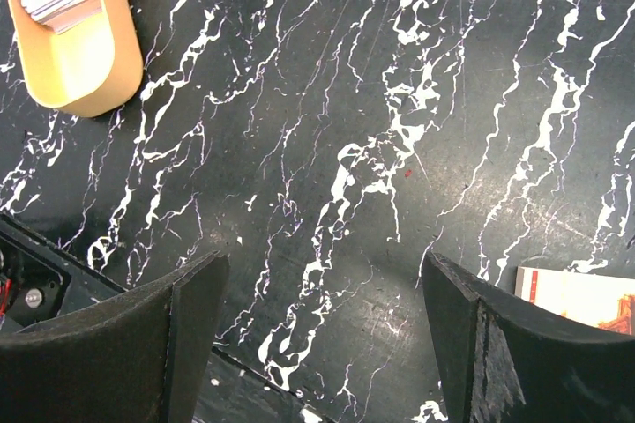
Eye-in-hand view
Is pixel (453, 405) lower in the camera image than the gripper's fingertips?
Yep.
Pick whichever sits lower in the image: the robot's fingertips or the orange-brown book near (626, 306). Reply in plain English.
In the image, the orange-brown book near (626, 306) appears lower than the robot's fingertips.
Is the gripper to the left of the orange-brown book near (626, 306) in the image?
yep
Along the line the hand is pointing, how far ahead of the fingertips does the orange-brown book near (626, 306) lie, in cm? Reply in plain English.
Moving straight along its axis, the tool tip reaches the level of the orange-brown book near (626, 306) after 2.9 centimetres.
